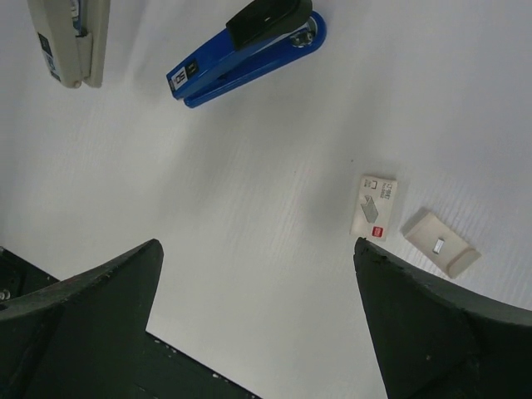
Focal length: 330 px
Operator: If you want to line up with the blue stapler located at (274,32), is it a left or a right move?
Robot: right
Operator: Where does the small white box located at (377,191) sit, left or right, with respect to the gripper?
Robot: right
